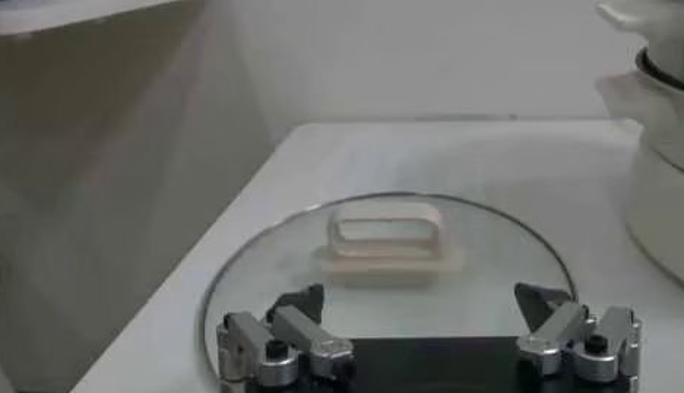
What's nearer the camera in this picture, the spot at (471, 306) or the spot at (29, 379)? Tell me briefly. That would be the spot at (471, 306).
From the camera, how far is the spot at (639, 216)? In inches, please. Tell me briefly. About 14.6 inches.
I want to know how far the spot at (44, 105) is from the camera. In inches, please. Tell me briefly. The spot at (44, 105) sits about 32.4 inches away.
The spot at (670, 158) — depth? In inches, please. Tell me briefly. 12.6 inches, roughly.
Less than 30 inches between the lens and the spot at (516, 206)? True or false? True
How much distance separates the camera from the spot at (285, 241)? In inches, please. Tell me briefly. 17.9 inches, roughly.
